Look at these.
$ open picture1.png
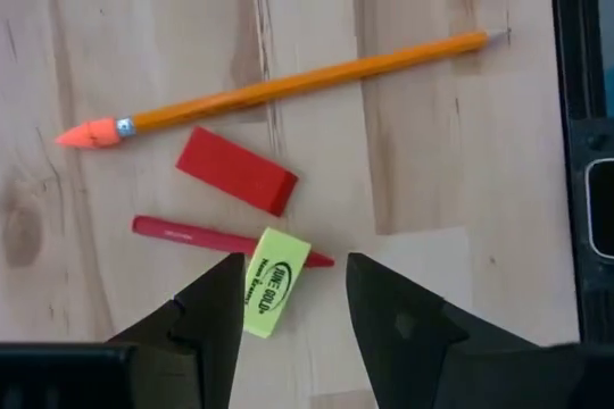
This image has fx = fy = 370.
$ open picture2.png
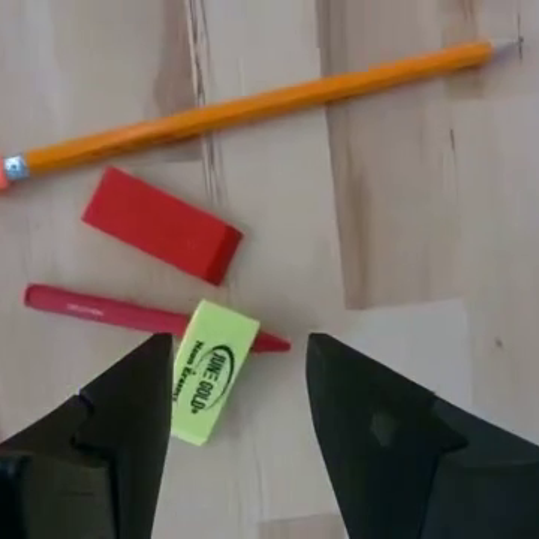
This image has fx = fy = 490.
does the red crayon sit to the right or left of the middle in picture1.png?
left
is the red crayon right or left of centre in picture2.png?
left
